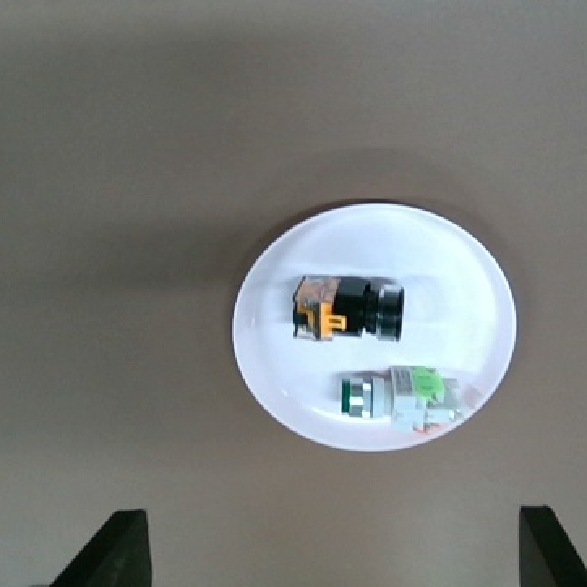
how far is the white-and-green component away from the gripper tips
Report lengths in inches. No need to be exact.
=> 10
